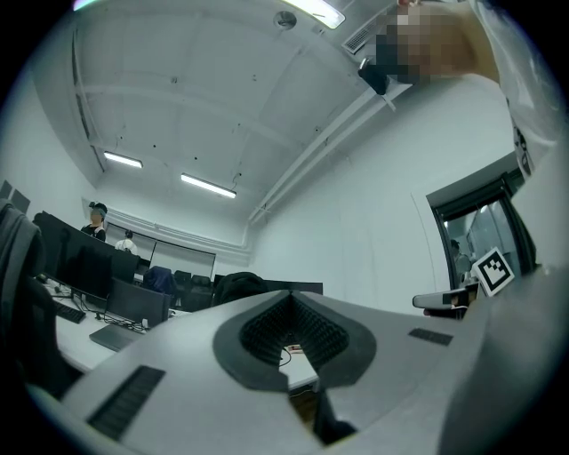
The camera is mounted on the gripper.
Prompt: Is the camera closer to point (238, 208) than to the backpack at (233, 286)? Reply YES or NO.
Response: NO

